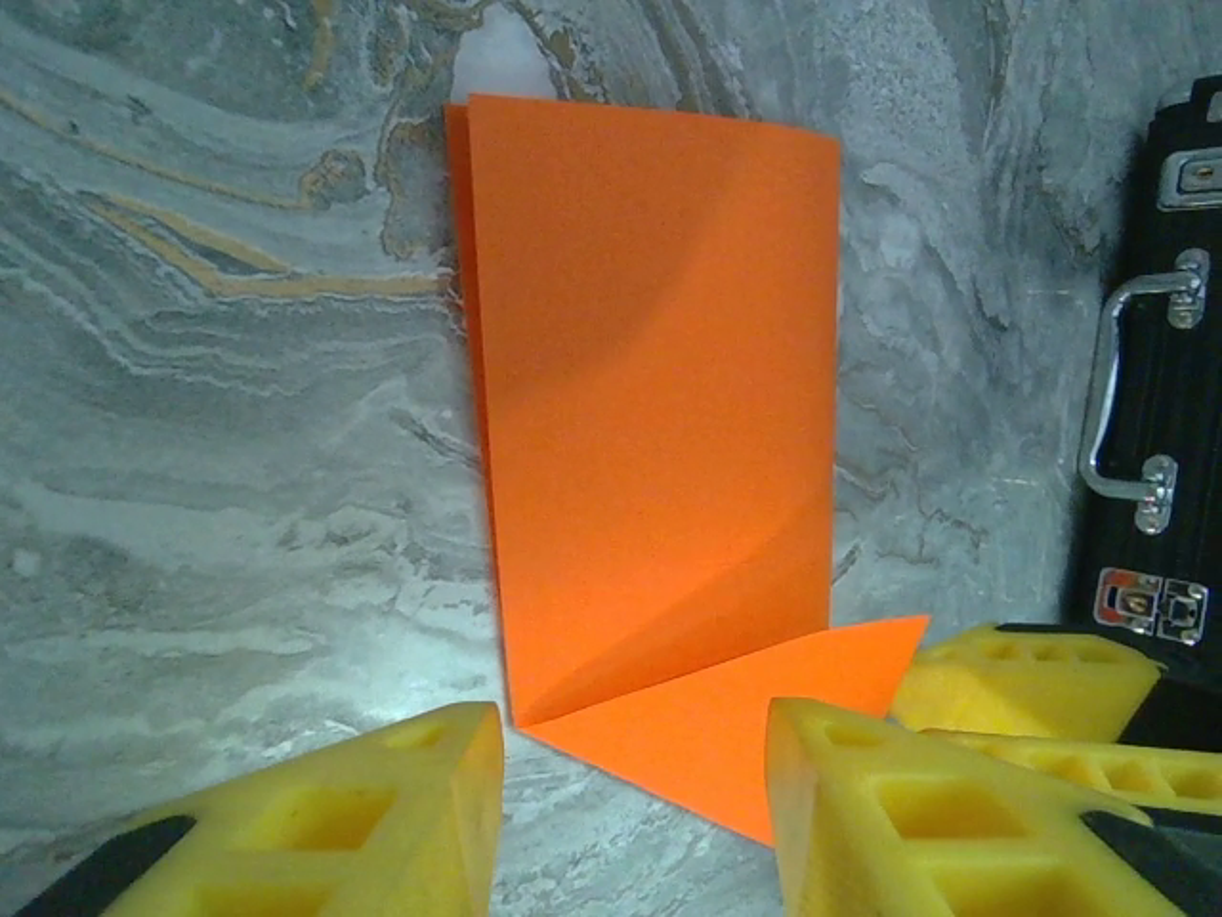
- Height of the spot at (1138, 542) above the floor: 0.03 meters
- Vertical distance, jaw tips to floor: 0.04 meters
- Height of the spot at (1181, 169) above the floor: 0.02 meters
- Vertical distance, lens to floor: 0.10 meters
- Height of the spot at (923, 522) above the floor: 0.00 meters
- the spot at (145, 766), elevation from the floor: 0.00 meters
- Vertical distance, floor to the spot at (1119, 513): 0.02 meters
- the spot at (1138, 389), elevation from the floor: 0.02 meters
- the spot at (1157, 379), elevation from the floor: 0.03 meters
